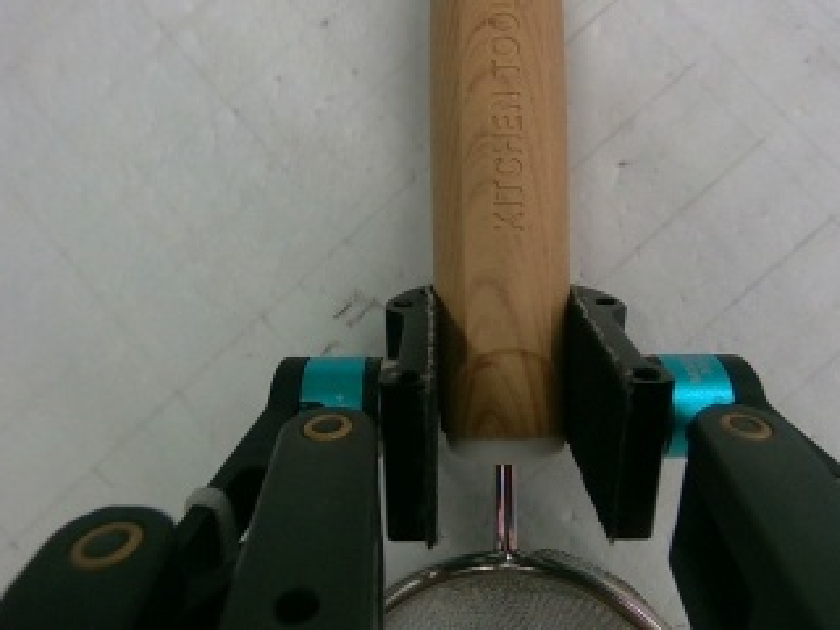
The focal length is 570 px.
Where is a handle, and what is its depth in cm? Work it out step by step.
Position in the image: (500, 164)
Edge pixels: (434, 226), (565, 224)
Size in pixels = sqrt((565 - 434)**2 + (226 - 224)**2) = 131 px
Physical size ~ 2.0 cm
Distance from the camera = focal length * physical size / size in pixels = 570 * 2.0 / 131 = 8.7 cm
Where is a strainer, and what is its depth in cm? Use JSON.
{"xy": [497, 589], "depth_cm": 8.7}
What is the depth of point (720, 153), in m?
0.108
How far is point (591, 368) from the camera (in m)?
0.077
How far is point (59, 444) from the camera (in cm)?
11.9
